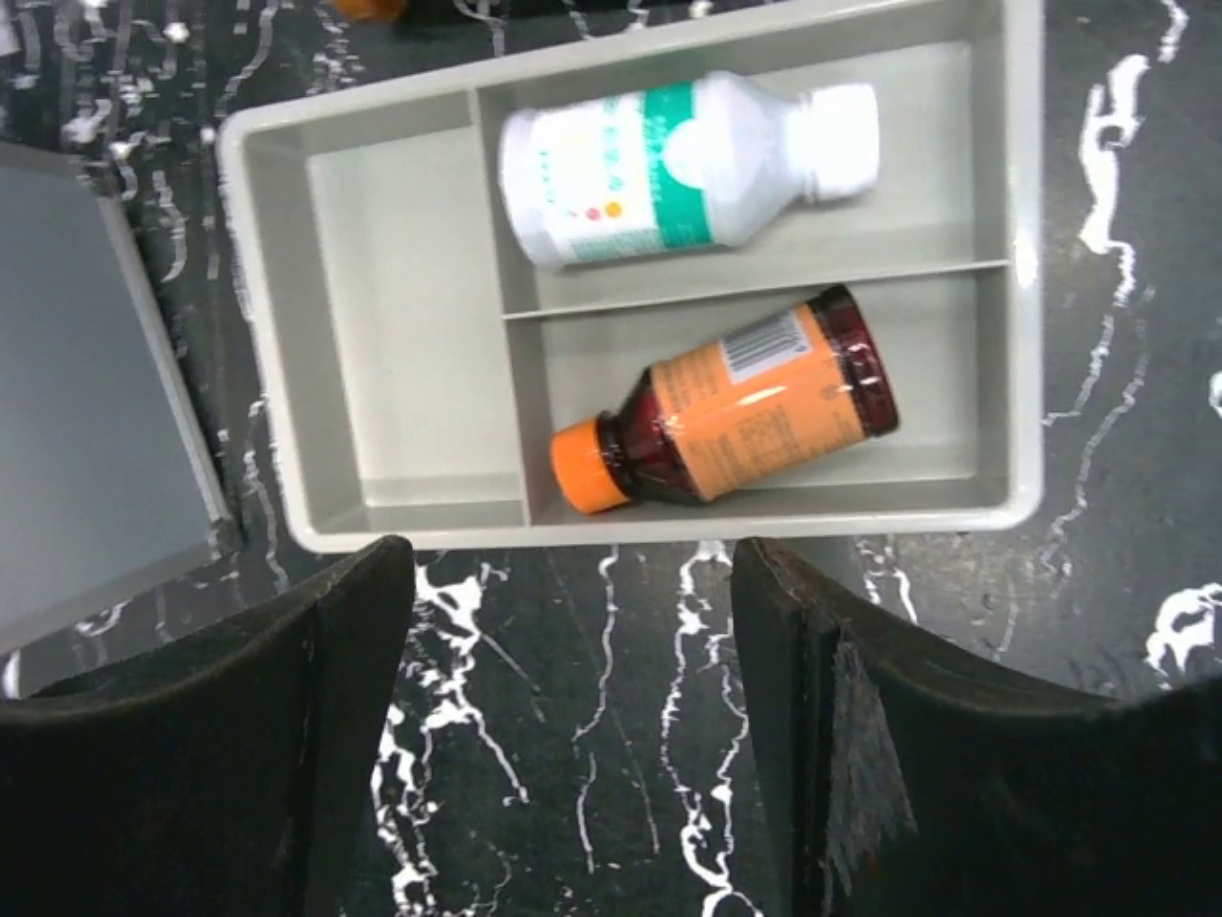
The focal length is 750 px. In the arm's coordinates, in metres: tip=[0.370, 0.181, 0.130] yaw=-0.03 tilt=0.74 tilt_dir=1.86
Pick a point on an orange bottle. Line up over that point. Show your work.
Orange bottle: at (787, 390)
Spot straight below the gripper: (648, 478)
Gap right in the picture ~ 0.038 m
Gap up in the picture ~ 0.027 m
Picture right, in the arm's axes = (cos(yaw), sin(yaw)) = (cos(-0.03), sin(-0.03)) = (1.000, -0.030)
Picture up, in the arm's axes = (-sin(yaw), cos(yaw)) = (0.030, 1.000)
Move = gap right * picture right + gap up * picture up = 0.038 * (1.000, -0.030) + 0.027 * (0.030, 1.000) = (0.039, 0.026) m
Goal = tip + move = (0.370, 0.181) + (0.039, 0.026) = (0.409, 0.207) m
Length of the move = sqrt(0.039**2 + 0.026**2) = 0.047 m
Lined up to begin with (within 0.02 m)? 0.047 >= 0.02, so no
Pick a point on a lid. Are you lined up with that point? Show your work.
Lid: at (579, 467)
Spot straight below the gripper: (648, 478)
Gap right in the picture ~ -0.022 m
Gap up in the picture ~ 0.001 m
Picture right, in the arm's axes = (cos(yaw), sin(yaw)) = (cos(-0.03), sin(-0.03)) = (1.000, -0.030)
Picture up, in the arm's axes = (-sin(yaw), cos(yaw)) = (0.030, 1.000)
Move = gap right * picture right + gap up * picture up = -0.022 * (1.000, -0.030) + 0.001 * (0.030, 1.000) = (-0.022, 0.002) m
Goal = tip + move = (0.370, 0.181) + (-0.022, 0.002) = (0.348, 0.183) m
Length of the move = sqrt((-0.022)**2 + 0.002**2) = 0.022 m
Lined up (within 0.02 m)? 0.022 >= 0.02, so no
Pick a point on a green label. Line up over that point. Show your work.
Green label: at (680, 211)
Spot straight below the gripper: (648, 478)
Gap right in the picture ~ 0.008 m
Gap up in the picture ~ 0.074 m
Picture right, in the arm's axes = (cos(yaw), sin(yaw)) = (cos(-0.03), sin(-0.03)) = (1.000, -0.030)
Picture up, in the arm's axes = (-sin(yaw), cos(yaw)) = (0.030, 1.000)
Move = gap right * picture right + gap up * picture up = 0.008 * (1.000, -0.030) + 0.074 * (0.030, 1.000) = (0.010, 0.074) m
Goal = tip + move = (0.370, 0.181) + (0.010, 0.074) = (0.380, 0.255) m
Length of the move = sqrt(0.010**2 + 0.074**2) = 0.075 m
Lined up to begin with (within 0.02 m)? 0.075 >= 0.02, so no
